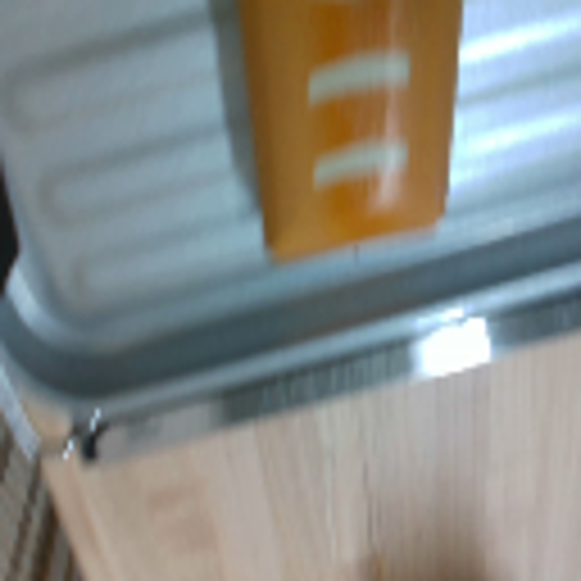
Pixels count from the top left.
Question: So which is further, the spot at (528, 560) or the spot at (88, 347)?
Answer: The spot at (528, 560)

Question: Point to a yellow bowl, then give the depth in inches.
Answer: No yellow bowl in view

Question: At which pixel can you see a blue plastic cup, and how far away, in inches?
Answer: Not in frame

Question: I need the actual distance from the spot at (506, 29) to the spot at (147, 65), not the on-screen one.
Answer: 3.7 inches

Question: Locate the ridged grey pan with one point.
Answer: (138, 206)

